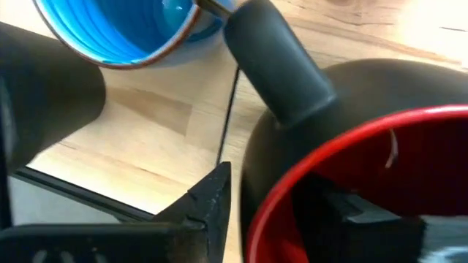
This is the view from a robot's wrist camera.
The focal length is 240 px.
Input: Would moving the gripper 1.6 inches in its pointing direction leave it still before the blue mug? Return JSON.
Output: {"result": true}
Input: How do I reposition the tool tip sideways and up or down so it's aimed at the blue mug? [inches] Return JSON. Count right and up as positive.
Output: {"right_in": -3.3, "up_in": 2.4}
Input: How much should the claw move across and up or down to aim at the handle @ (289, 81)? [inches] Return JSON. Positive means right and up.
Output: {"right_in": 0.2, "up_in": 1.8}
